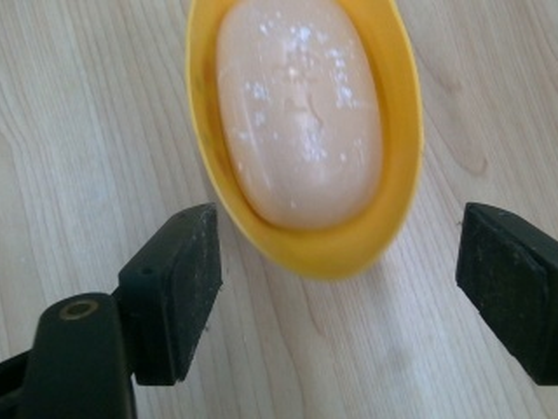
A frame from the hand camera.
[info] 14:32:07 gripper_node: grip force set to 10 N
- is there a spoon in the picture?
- no, there's no spoon in view.
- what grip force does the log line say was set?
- the log says the grip force was set to 10 N.
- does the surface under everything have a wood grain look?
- yes, it has a light wood grain pattern.
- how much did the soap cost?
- i can't tell the price of the soap from a photo.
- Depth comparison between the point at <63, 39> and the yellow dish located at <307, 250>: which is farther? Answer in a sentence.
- Of the point at <63, 39> and the yellow dish located at <307, 250>, the one farther from the camera is the point at <63, 39>.
